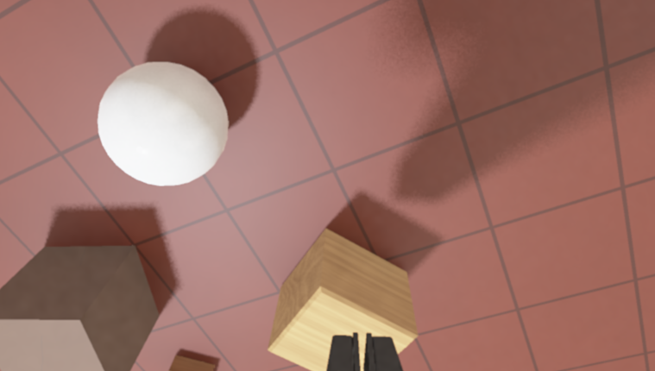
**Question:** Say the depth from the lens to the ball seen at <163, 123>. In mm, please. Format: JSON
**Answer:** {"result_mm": 117}

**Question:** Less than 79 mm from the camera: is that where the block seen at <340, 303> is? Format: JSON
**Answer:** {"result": false}

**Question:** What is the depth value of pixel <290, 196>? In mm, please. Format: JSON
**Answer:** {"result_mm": 170}

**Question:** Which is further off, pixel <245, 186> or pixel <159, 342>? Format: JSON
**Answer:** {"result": "pixel <159, 342>"}

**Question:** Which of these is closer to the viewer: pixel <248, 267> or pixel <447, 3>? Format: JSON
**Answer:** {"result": "pixel <447, 3>"}

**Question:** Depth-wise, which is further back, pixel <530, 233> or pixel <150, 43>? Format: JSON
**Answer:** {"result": "pixel <530, 233>"}

